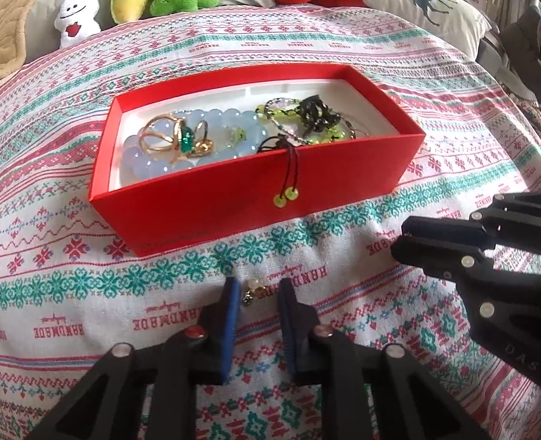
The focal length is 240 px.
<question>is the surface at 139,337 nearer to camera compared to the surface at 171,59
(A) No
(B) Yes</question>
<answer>B</answer>
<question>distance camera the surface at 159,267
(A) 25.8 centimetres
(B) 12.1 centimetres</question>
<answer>B</answer>
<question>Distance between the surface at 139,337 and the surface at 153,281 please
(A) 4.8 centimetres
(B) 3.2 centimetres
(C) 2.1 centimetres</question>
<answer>B</answer>
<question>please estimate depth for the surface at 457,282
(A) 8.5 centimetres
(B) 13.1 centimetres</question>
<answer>A</answer>
